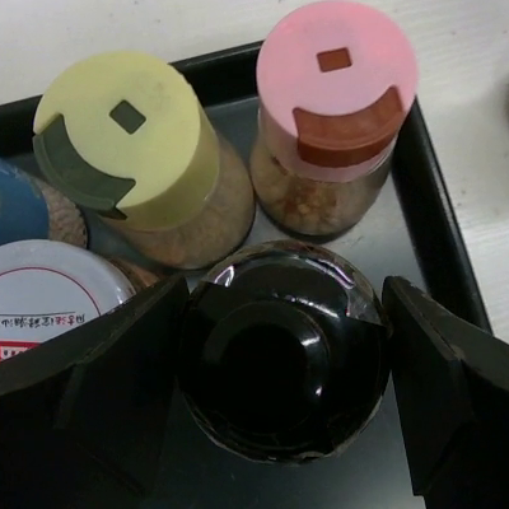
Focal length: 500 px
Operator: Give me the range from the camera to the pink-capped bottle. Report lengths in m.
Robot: 0.142 m.
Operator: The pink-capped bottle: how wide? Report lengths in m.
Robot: 0.041 m.
